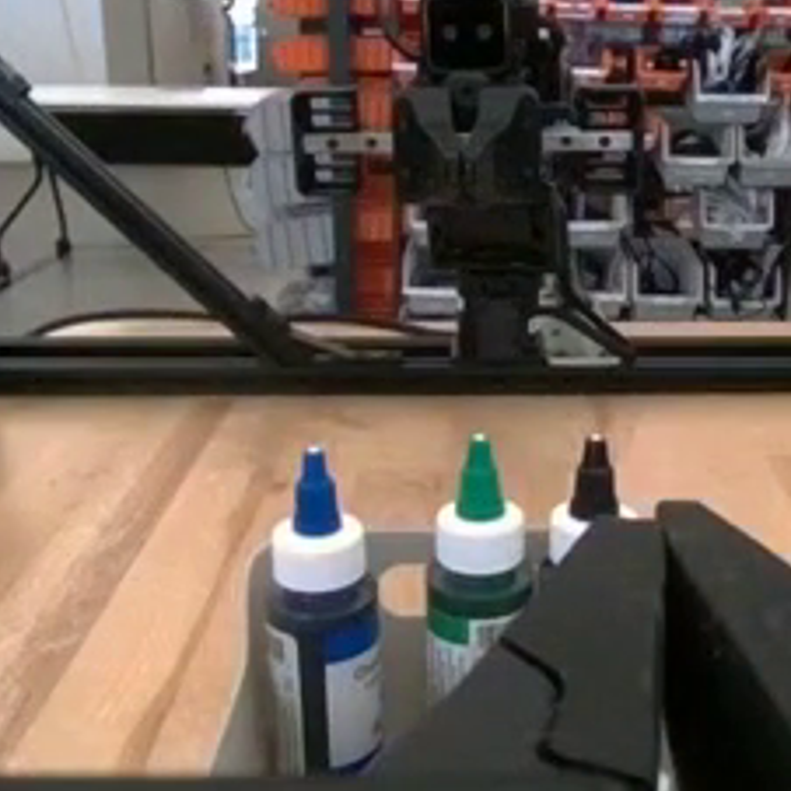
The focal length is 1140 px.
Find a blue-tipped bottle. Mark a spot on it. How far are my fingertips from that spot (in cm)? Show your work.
Where the fingertips would meet: pixel (655, 542), depth: about 10.9 cm
Blue-tipped bottle: pixel (323, 624), depth: about 30.8 cm
Forward = object depth - fingertip depth = 30.8 - 10.9 = 19.9 cm
Right of the fingertips: about -7.0 cm
Down from the fingertips: about 5.7 cm
Total distance = sqrt(forward^2 + right^2 + down^2) = sqrt(19.9^2 + (-7.0)^2 + 5.7^2) = 21.9 cm
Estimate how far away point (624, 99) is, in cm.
232.5
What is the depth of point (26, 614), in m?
0.48
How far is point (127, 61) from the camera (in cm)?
468.8
